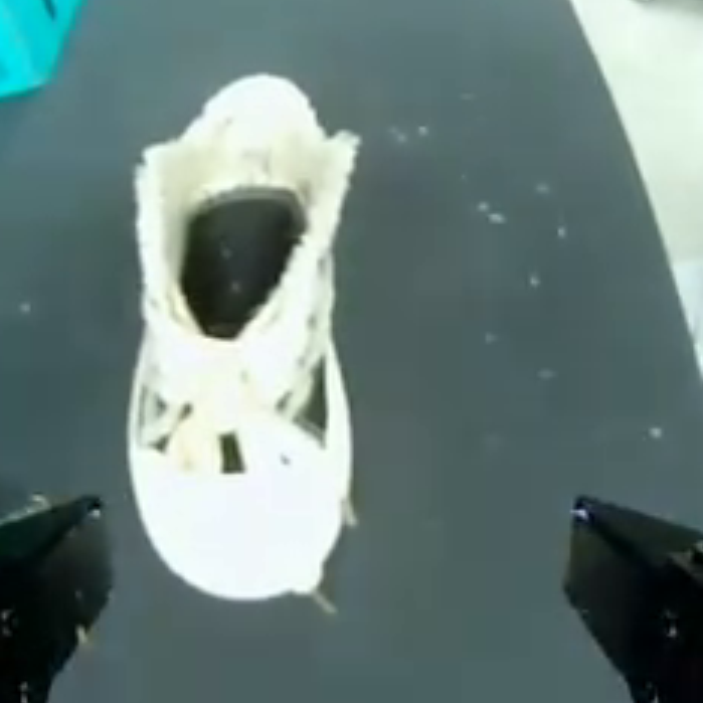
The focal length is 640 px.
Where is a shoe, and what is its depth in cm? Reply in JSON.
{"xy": [239, 408], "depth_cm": 23.0}
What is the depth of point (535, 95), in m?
0.400
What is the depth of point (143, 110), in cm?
40.9
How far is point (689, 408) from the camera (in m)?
0.291
